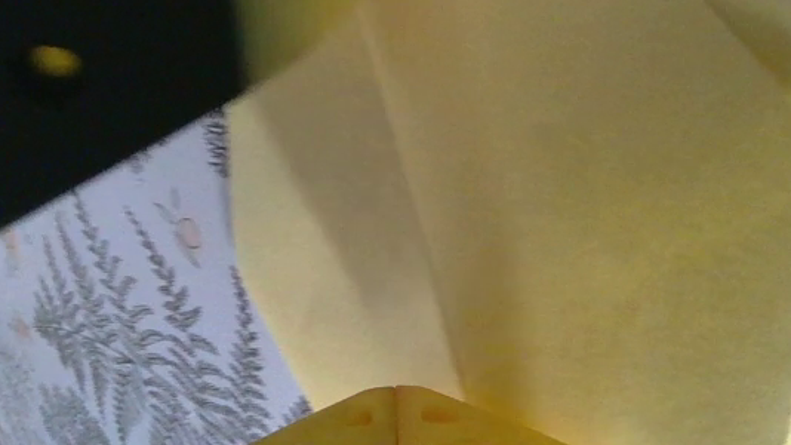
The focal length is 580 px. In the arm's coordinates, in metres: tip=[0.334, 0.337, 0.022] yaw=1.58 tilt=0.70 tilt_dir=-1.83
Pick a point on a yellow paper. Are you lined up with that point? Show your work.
Yellow paper: pixel (531, 192)
Spot straight below the gripper: (422, 395)
Error right in the picture ≈ 0.018 m
Error up in the picture ≈ 0.039 m
Picture right, in the arm's axes = (cos(yaw), sin(yaw)) = (cos(1.58), sin(1.58)) = (-0.009, 1.000)
Picture up, in the arm's axes = (-sin(yaw), cos(yaw)) = (-1.000, -0.009)
Move = error right · picture right + error up · picture up = 0.018 · (-0.009, 1.000) + 0.039 · (-1.000, -0.009) = (-0.039, 0.018) m
Target = tip + move = (0.334, 0.337) + (-0.039, 0.018) = (0.295, 0.355) m
Length of the move = √((-0.039)² + 0.018²) = 0.043 m
Lined up (within 0.02 m)? 0.043 ≥ 0.02, so no
